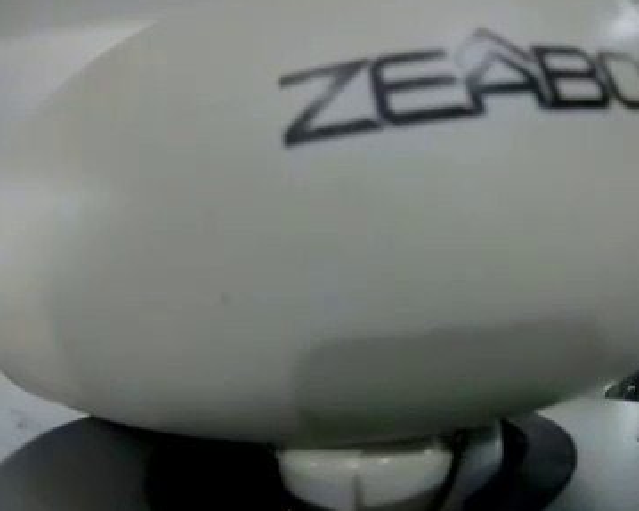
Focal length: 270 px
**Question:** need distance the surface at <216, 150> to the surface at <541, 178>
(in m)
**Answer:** 0.06

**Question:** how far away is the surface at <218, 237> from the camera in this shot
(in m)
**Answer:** 0.05

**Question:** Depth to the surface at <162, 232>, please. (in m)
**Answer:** 0.05

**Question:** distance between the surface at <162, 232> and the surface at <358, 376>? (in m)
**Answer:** 0.05

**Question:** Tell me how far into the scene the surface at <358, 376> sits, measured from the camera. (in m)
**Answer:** 0.05

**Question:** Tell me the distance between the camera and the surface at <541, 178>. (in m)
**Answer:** 0.03

